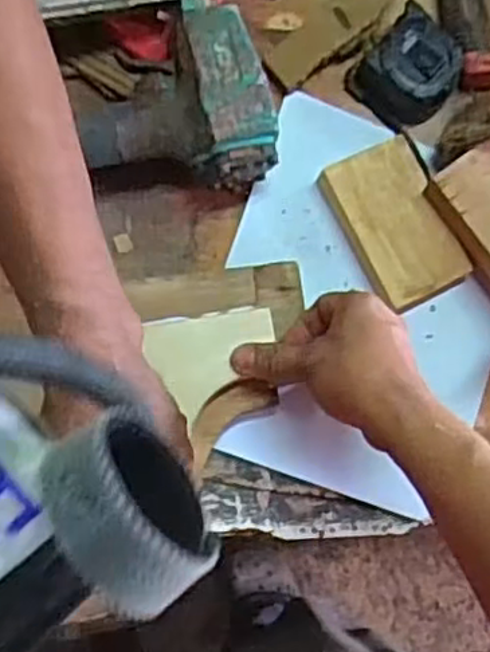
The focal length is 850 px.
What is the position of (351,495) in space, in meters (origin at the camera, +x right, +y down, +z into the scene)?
(0.078, 0.124, 0.612)

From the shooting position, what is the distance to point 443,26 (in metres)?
0.707

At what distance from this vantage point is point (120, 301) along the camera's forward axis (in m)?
0.455

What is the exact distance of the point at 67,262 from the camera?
43.1 cm

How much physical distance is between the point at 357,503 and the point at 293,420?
7.9 centimetres

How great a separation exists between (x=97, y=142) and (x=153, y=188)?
6.6 centimetres

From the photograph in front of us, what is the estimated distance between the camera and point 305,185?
66.2cm

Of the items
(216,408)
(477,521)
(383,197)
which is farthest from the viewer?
(383,197)

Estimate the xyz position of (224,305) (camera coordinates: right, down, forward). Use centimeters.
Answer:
(-1.4, -1.3, 60.6)

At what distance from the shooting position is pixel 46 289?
428mm

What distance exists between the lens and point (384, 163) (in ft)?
2.160

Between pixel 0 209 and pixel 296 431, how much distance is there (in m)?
0.282

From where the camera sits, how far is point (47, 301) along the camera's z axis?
0.430m

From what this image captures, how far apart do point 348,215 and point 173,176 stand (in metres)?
0.131

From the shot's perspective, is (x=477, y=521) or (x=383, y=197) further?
(x=383, y=197)

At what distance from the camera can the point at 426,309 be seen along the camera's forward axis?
2.162 ft

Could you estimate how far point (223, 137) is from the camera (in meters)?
0.596

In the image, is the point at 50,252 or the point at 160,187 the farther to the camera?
the point at 160,187

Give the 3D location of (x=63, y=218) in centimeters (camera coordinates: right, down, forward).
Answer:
(-8.7, -5.0, 42.7)

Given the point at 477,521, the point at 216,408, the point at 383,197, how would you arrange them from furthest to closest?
the point at 383,197, the point at 216,408, the point at 477,521

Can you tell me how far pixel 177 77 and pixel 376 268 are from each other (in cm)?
19.0

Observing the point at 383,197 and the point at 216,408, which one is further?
the point at 383,197

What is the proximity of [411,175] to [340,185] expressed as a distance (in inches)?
2.20
